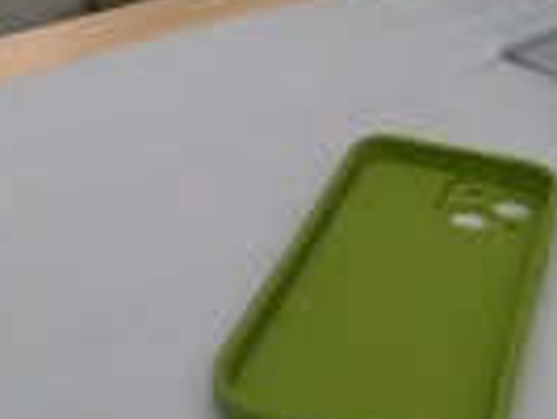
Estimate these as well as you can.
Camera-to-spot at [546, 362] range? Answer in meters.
0.262
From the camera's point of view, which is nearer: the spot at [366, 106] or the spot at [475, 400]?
spot at [475, 400]
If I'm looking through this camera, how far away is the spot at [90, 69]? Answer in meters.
0.424
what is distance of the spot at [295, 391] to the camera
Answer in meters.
0.246
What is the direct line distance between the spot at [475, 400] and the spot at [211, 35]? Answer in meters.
0.267
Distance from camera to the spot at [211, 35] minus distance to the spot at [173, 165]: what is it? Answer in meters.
0.105
